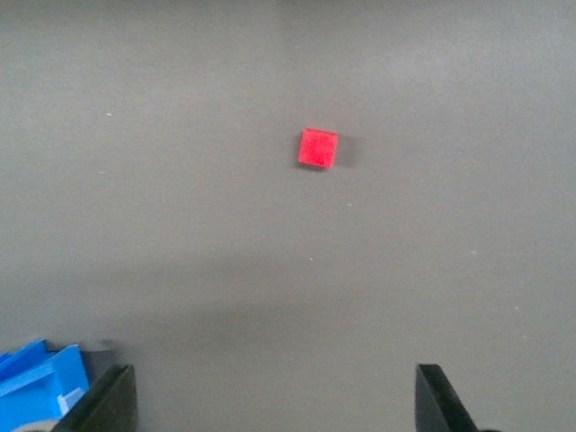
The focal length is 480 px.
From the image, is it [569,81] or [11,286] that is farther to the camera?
[11,286]

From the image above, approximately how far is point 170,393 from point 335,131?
0.395 m

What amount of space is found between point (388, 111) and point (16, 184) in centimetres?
45.5

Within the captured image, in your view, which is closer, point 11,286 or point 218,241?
point 218,241

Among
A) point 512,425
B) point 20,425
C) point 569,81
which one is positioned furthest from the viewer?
point 20,425

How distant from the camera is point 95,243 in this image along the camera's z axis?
0.590 m

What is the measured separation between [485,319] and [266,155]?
0.321 meters

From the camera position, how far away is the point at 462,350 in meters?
0.566

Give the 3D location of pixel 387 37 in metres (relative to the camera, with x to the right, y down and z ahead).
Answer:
(0.107, -0.192, 0.508)

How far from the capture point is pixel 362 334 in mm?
576

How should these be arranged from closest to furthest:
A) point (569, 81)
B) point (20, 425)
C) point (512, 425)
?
point (569, 81), point (512, 425), point (20, 425)

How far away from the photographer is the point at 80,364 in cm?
59.5

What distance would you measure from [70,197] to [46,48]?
0.174 metres

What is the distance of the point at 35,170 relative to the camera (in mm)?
581

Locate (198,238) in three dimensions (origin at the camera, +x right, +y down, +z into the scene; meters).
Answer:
(-0.107, 0.027, 0.575)

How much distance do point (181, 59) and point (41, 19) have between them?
170 mm

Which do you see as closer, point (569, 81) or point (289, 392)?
point (569, 81)

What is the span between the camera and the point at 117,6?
53.2cm

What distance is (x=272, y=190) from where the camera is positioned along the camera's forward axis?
55.4cm

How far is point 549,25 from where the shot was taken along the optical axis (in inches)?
19.19

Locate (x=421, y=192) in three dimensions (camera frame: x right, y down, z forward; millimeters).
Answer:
(151, -26, 536)

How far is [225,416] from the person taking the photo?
61.8cm

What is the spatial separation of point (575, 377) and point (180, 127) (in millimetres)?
552
